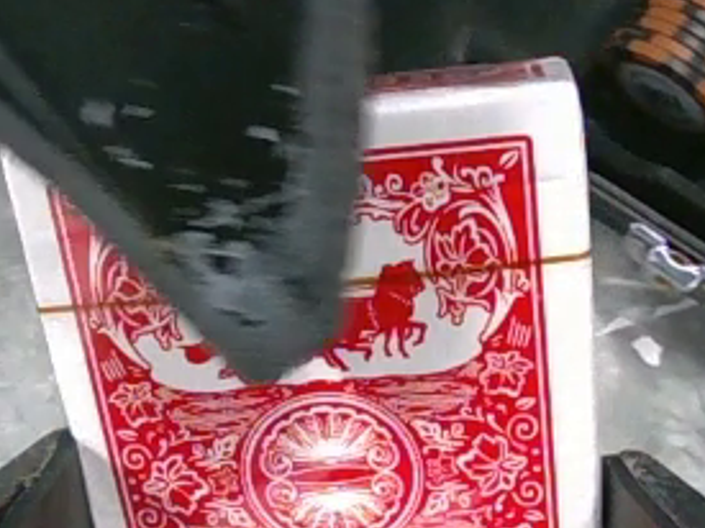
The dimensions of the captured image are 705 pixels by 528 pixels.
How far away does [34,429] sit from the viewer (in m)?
0.320

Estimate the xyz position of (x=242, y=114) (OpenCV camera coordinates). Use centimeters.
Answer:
(-0.9, -1.3, 9.8)

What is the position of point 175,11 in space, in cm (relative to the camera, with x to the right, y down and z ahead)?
(-1.5, -2.1, 9.5)

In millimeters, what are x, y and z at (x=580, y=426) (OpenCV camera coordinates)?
(27, 19, 131)

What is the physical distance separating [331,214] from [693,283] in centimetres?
19.0

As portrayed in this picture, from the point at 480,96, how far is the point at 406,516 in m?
0.052

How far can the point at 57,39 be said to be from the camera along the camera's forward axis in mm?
96

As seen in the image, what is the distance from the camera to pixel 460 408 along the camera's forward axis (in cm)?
13.0

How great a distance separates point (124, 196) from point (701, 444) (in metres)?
0.232

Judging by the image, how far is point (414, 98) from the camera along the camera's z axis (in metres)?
0.120

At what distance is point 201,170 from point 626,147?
20.1 centimetres

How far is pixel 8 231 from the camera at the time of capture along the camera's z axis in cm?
33.4

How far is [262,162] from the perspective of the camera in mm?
100

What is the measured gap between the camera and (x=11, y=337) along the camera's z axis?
32.7 centimetres

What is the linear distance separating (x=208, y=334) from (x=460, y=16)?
89 millimetres

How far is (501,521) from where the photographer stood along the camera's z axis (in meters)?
0.135

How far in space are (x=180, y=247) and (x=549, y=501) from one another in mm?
59

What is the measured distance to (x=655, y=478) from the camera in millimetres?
122
